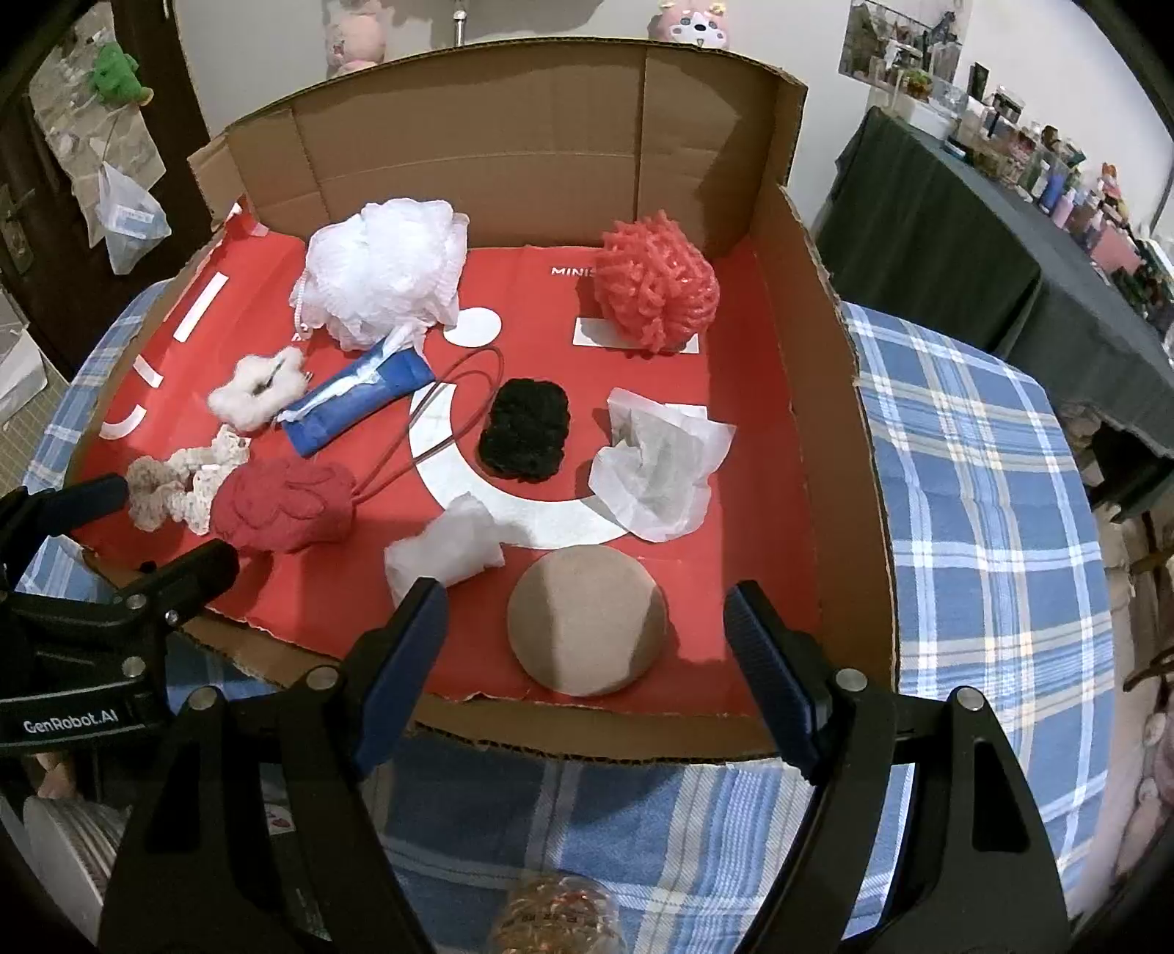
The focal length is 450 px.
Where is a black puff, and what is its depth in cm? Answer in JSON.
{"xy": [525, 430], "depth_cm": 16.7}
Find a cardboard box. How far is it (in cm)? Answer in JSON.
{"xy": [828, 410], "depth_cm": 13.5}
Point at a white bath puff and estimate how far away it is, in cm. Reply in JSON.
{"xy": [389, 279], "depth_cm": 18.5}
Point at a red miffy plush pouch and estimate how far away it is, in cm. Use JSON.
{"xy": [282, 505], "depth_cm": 14.6}
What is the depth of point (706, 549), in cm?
16.9
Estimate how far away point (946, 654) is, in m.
0.141
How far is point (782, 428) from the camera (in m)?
0.171
